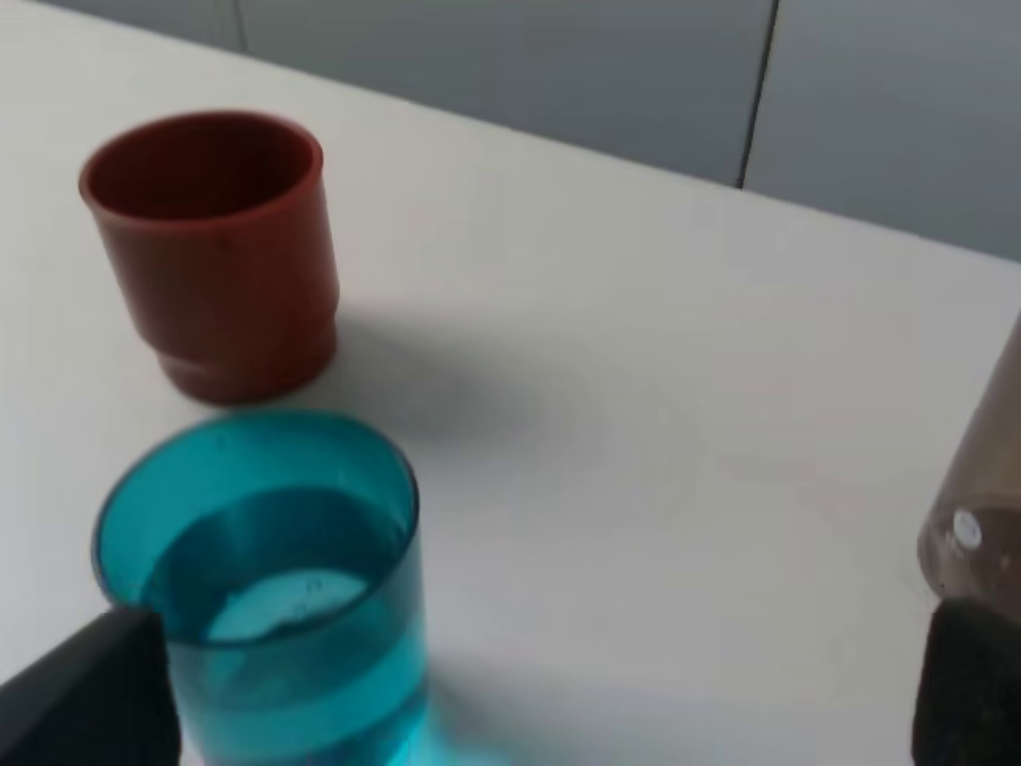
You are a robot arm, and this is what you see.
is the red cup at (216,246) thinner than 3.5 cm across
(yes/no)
No.
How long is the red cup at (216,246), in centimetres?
Approximately 10.8 cm.
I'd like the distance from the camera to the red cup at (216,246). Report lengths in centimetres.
31.3 cm or so.
